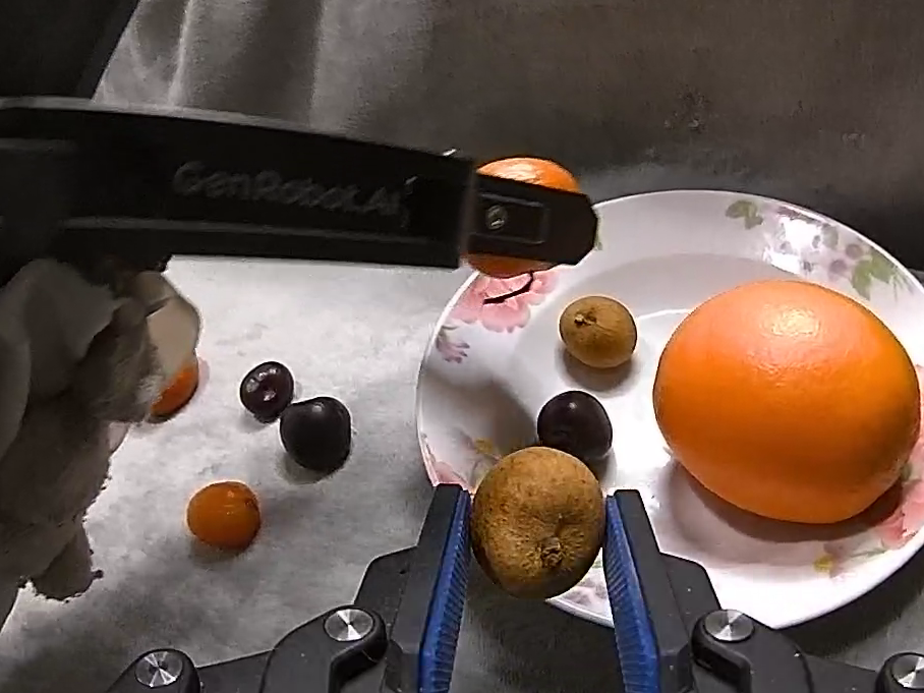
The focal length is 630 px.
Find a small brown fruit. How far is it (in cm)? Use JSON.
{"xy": [599, 332], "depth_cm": 21.3}
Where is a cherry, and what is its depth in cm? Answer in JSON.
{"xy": [574, 423], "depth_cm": 18.9}
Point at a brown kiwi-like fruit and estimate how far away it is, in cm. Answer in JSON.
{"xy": [538, 535], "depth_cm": 11.0}
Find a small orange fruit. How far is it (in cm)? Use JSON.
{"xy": [223, 515], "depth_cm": 19.3}
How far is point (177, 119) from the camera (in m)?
0.065
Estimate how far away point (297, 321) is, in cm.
28.2
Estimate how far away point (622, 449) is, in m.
0.201
